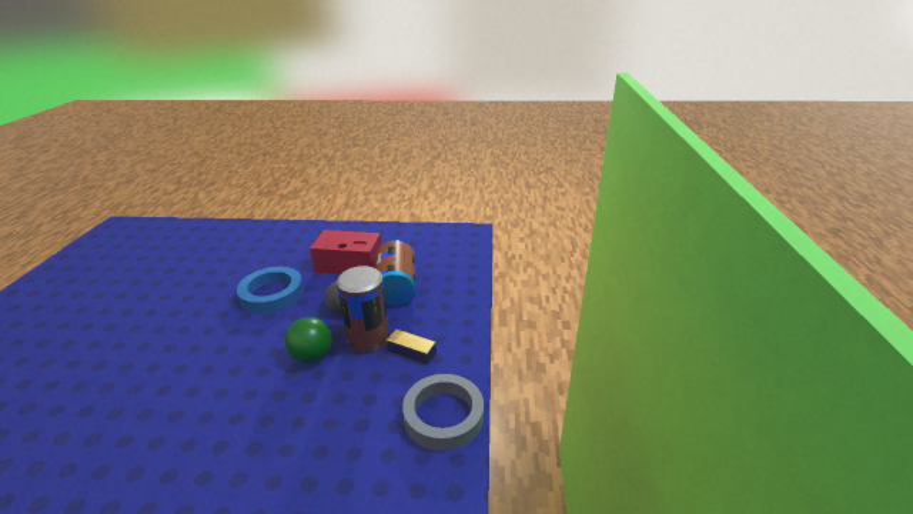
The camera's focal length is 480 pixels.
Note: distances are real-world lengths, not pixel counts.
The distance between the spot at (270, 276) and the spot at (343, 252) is 14.4 cm.
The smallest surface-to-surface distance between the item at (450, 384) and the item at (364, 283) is 10.9 cm.
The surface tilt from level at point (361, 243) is 1 deg.
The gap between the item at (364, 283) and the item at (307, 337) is 2.2 cm.
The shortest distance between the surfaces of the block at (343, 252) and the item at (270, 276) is 3.6 cm.
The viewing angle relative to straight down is 58 deg.
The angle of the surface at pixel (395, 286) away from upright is 0 deg.
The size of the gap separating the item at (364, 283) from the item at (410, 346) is 0.9 cm.
